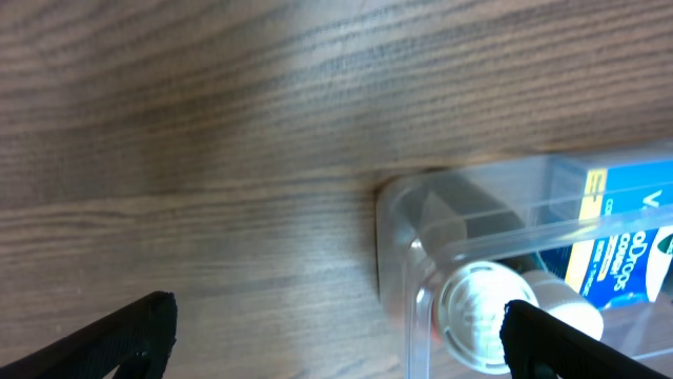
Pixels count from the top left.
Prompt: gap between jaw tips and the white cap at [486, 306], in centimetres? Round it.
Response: 5 centimetres.

